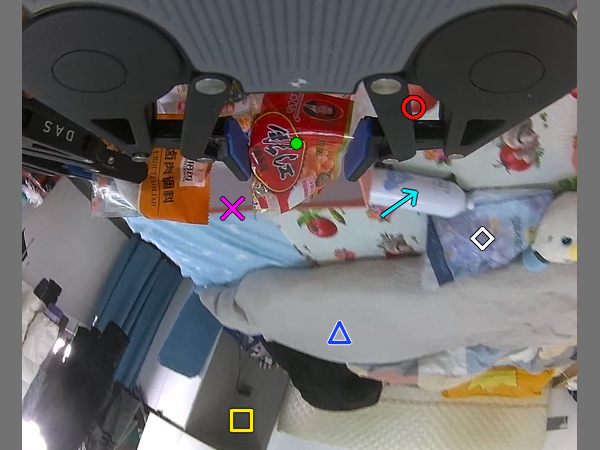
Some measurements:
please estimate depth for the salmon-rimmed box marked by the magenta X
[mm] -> 482
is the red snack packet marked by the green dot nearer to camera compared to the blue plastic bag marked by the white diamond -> yes
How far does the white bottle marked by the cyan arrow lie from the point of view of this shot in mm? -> 429
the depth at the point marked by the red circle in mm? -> 364
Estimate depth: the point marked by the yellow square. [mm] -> 1833
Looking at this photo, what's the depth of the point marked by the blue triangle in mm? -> 810
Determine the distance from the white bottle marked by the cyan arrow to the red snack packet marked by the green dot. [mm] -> 347
